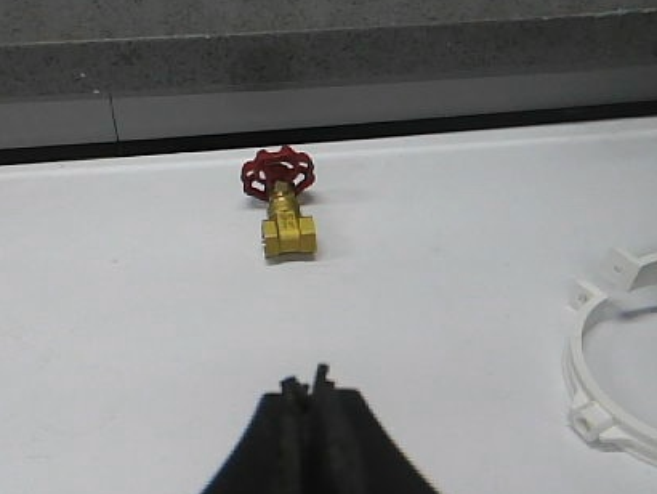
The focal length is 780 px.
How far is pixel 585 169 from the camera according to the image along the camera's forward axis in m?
0.600

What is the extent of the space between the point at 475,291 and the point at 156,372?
0.204 meters

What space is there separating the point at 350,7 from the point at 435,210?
0.161 m

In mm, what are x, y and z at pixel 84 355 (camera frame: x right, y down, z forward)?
(-142, 63, 452)

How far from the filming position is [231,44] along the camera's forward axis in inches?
21.62

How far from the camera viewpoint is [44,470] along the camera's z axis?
0.394 meters

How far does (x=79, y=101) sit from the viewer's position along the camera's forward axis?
567mm

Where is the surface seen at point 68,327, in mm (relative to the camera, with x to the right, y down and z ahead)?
(-156, 49, 468)

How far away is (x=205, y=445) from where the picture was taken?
409 millimetres

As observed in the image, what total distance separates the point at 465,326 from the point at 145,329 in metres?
0.193

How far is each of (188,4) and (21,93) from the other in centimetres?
13.5

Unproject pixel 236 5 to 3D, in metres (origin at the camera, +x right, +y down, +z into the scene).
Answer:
(-0.067, -0.175, 0.575)

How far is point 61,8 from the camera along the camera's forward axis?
22.20 inches

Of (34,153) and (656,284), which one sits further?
(34,153)

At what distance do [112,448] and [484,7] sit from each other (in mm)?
399

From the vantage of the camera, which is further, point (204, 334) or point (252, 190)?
point (252, 190)

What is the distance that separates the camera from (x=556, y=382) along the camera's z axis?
447mm

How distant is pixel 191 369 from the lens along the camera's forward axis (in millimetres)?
447

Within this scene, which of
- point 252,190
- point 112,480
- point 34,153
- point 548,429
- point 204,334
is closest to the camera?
point 112,480

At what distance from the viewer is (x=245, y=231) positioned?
0.539 metres

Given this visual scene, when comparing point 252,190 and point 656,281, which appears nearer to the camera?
point 656,281

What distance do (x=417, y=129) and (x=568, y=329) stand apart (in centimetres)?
22.7

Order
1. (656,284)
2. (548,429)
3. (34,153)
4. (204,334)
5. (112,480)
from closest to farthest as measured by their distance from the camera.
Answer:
1. (112,480)
2. (548,429)
3. (204,334)
4. (656,284)
5. (34,153)
